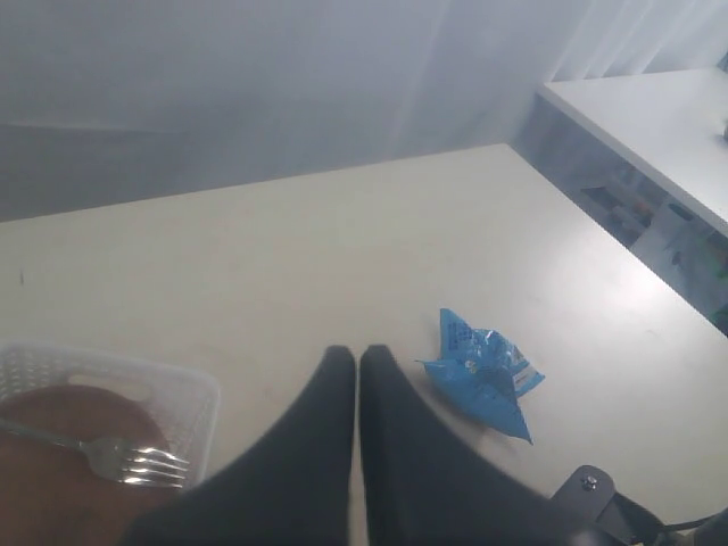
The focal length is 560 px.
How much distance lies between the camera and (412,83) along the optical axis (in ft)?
3.652

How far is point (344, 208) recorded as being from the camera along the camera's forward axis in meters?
0.729

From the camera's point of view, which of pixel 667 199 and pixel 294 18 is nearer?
pixel 294 18

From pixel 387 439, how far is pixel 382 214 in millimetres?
676

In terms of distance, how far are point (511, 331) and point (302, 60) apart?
0.548 meters

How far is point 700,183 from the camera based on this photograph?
1216 millimetres

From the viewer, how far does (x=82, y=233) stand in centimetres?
55.3

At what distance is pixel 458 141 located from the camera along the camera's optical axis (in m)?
1.353

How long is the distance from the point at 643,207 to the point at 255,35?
1006 millimetres

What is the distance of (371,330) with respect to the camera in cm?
59.4

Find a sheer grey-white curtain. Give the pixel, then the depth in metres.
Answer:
(286,80), 0.925 metres

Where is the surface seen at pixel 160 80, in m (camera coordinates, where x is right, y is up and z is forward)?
(-0.286, 0.238, 0.799)

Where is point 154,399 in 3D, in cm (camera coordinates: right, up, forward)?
(-14.8, -10.8, 40.0)

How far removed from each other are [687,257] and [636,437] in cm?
81.8

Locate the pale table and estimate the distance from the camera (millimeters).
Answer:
[286,251], 633 millimeters

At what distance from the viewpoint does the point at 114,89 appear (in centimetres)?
76.9

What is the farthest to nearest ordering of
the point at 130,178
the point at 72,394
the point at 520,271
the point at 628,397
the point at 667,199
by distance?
the point at 667,199 → the point at 130,178 → the point at 520,271 → the point at 628,397 → the point at 72,394

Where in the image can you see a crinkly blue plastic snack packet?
[484, 381]

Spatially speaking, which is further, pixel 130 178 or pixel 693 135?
pixel 693 135

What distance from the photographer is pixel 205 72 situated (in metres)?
0.829
